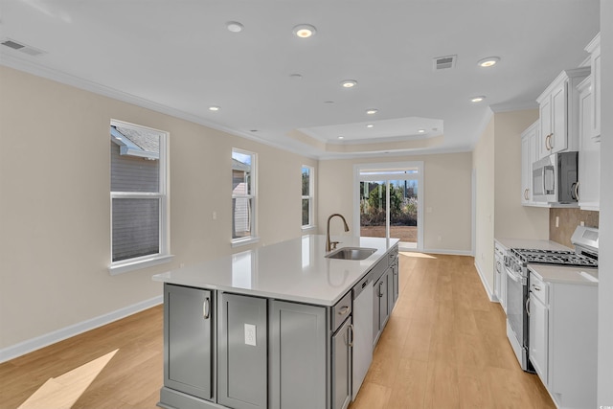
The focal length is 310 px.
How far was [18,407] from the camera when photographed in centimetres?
207

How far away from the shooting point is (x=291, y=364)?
68.4 inches

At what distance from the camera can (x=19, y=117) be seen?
2.74 m

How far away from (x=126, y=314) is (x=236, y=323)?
2556 millimetres

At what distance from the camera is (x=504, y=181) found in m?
4.09

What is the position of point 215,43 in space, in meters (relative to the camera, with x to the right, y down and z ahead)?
(-0.72, -1.29, 2.46)

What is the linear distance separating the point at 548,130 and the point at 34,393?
15.2 feet

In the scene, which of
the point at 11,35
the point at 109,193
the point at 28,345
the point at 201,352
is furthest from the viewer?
the point at 109,193

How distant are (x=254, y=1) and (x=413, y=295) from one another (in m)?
4.10

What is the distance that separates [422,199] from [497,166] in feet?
13.0

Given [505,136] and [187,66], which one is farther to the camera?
[505,136]

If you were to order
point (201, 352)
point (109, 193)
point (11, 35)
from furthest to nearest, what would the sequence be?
point (109, 193), point (11, 35), point (201, 352)

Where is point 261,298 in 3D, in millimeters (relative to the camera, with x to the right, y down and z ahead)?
(-267, 552, 1808)

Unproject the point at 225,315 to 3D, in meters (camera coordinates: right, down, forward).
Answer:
(-0.50, 0.68, 1.89)

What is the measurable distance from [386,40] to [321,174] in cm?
677

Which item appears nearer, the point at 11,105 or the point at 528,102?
the point at 11,105

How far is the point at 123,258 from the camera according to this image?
374cm

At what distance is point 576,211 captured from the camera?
3.11 m

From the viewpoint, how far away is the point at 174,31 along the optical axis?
2273 millimetres

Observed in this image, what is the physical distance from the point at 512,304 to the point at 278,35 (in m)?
3.06

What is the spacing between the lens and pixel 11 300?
270 cm

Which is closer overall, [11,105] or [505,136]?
[11,105]

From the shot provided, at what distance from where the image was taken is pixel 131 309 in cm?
373
